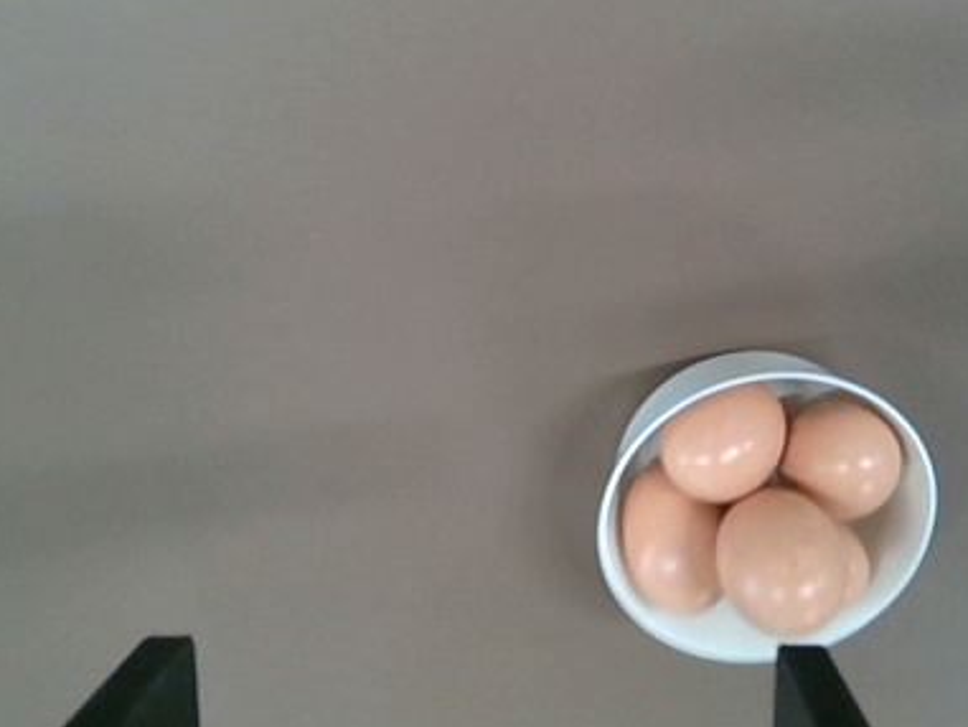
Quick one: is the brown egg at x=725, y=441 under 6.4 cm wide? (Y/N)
Y
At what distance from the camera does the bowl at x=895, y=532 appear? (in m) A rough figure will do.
0.35
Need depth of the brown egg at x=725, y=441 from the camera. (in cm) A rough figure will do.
33
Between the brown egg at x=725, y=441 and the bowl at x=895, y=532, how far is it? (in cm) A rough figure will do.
8
